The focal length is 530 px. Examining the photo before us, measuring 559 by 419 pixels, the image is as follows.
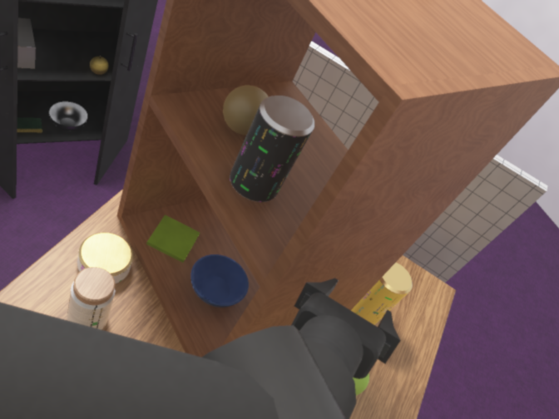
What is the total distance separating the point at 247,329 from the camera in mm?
651

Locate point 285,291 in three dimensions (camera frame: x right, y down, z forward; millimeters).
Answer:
(7, 94, 611)

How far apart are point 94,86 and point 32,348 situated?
2.413 metres

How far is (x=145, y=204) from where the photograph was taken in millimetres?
917

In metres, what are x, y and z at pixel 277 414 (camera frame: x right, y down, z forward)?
(-0.001, 0.120, 0.311)

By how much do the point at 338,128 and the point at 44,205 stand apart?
129.4 centimetres

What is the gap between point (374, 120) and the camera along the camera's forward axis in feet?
1.377

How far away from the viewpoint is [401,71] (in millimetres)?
425

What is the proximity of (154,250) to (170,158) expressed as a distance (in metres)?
0.161

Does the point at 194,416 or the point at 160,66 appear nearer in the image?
the point at 194,416

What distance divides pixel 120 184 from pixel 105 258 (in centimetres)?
139.3

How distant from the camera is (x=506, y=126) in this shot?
56.4 centimetres

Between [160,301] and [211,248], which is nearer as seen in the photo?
[160,301]

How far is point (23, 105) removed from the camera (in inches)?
87.29

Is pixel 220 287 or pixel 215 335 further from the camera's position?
pixel 220 287

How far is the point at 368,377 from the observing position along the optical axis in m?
0.846

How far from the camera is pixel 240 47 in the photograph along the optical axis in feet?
2.436

